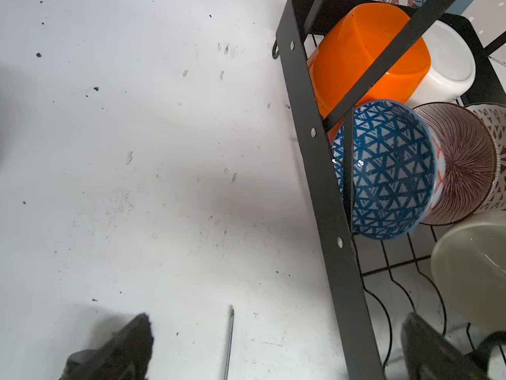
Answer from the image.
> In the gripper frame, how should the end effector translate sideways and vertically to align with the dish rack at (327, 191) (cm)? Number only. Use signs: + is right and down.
(4.8, 2.4)
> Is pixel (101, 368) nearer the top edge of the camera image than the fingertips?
no
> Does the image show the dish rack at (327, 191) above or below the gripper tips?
above
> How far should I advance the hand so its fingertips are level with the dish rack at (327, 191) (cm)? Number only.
13.4
